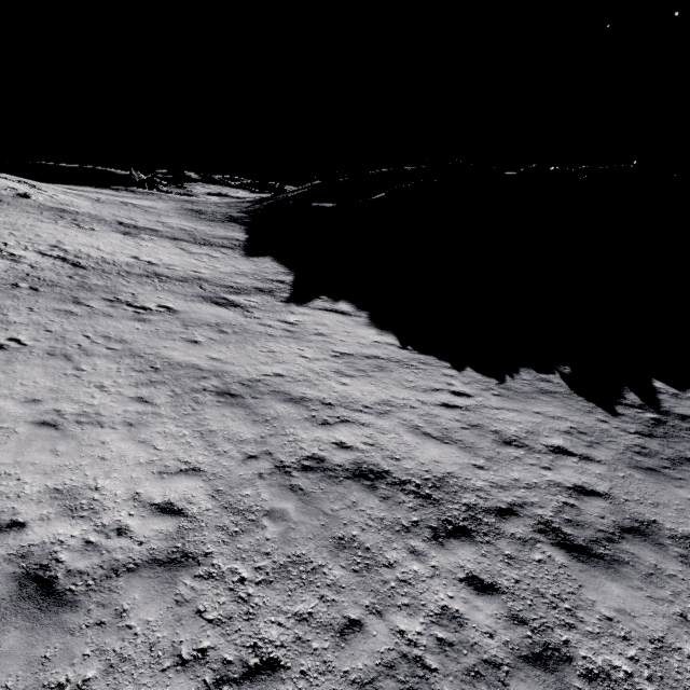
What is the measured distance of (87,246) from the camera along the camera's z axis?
24.4 m

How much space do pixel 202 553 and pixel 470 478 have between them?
6.01 m

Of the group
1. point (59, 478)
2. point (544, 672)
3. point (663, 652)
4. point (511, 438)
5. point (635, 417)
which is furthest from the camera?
point (635, 417)

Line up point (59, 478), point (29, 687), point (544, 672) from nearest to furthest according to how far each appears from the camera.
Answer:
point (29, 687), point (544, 672), point (59, 478)

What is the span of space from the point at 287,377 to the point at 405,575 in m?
7.20

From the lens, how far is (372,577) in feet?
19.4

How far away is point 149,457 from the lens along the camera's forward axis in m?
7.77

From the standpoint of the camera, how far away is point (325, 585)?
570 cm

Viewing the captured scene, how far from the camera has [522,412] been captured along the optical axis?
11195 mm

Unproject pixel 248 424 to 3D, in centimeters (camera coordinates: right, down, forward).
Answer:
(-262, 215, 935)

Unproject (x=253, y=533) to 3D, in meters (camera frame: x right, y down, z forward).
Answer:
(-1.70, 3.51, 6.44)

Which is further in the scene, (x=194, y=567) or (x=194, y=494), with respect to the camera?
(x=194, y=494)

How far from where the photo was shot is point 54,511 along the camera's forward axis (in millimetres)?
6188

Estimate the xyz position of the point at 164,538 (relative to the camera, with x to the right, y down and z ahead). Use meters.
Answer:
(-3.18, 3.41, 6.08)

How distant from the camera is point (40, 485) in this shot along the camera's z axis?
21.7 feet

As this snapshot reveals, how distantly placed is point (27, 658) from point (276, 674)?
313 centimetres

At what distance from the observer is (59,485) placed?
6.70 m

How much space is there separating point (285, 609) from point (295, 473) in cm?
282

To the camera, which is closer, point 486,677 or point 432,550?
point 486,677

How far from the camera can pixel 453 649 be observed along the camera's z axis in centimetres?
502

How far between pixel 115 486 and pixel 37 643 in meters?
2.69

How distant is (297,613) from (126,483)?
4296 mm

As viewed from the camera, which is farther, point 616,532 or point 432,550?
point 616,532
